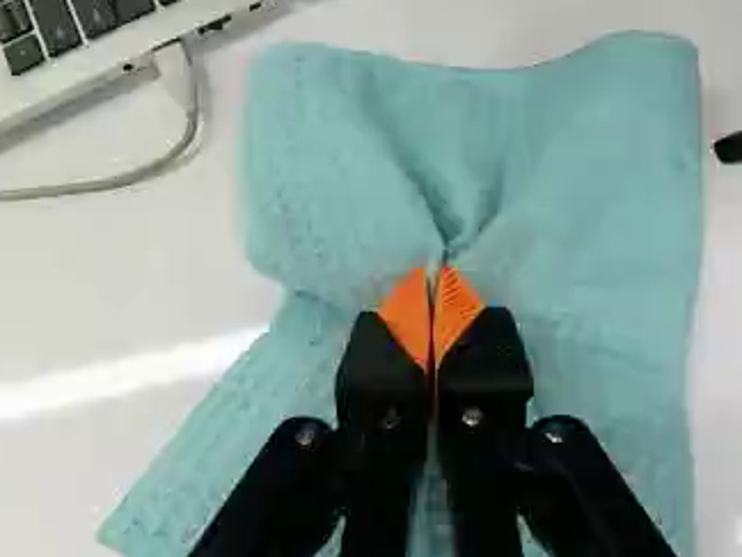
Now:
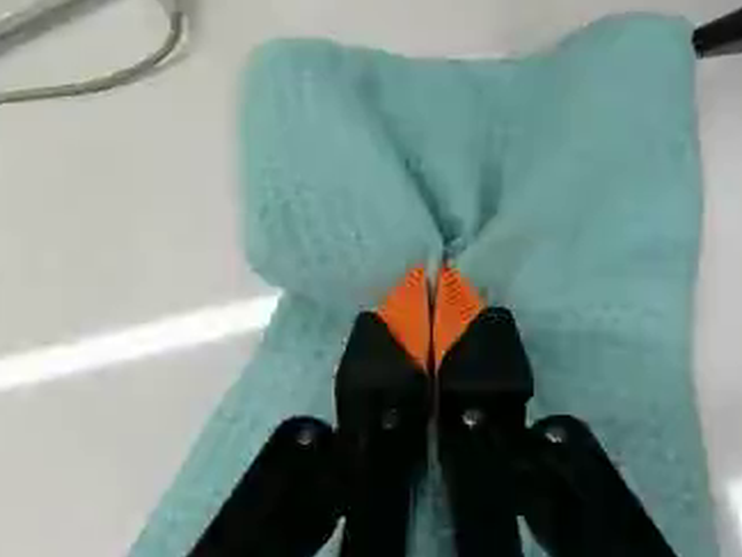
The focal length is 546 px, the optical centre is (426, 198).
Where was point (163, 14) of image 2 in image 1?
[179, 112]
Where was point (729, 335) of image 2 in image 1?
out of view
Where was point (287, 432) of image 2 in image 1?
on the gripper
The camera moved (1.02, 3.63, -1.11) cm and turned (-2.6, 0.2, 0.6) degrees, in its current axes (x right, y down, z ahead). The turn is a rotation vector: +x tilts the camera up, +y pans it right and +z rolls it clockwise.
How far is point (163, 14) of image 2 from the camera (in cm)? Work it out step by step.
In image 1: (179, 112)
Lens distortion: small
Without the rotation = (179, 112) rotated by (2.6, -0.2, -0.6) degrees = (174, 89)
Disparity in y = 89 - 14 = 75 px
Pixels from centre = 89 - 198 = -109 px
Depth = (focal length * move down - pixels from centre * move ahead) / disparity = (546 * 3.63 - (-109) * (-1.11)) / 75 = (1981.98 - 120.99) / 75 = 1860.99 / 75 = 24.8 cm
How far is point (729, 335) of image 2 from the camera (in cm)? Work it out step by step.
In image 1: out of view, so can't triangulate
Depth by eye ≈ 20.9 cm
